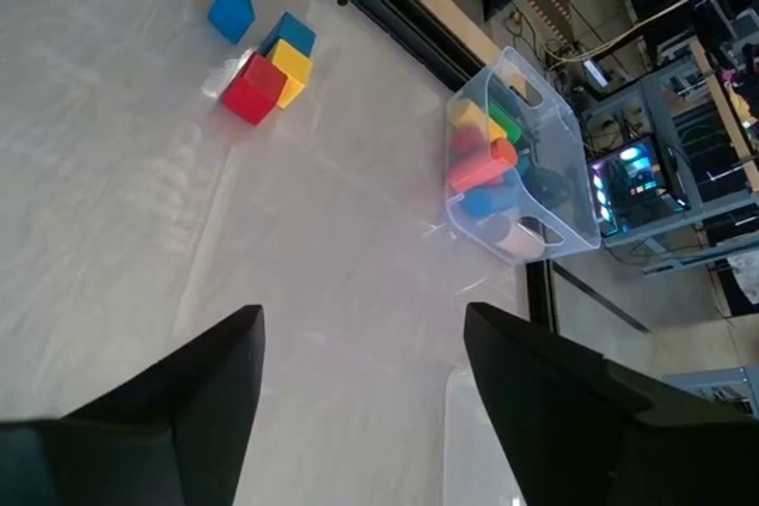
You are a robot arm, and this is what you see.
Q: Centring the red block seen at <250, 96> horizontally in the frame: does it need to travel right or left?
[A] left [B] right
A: B
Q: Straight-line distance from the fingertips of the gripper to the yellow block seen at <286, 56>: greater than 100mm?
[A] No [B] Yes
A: B
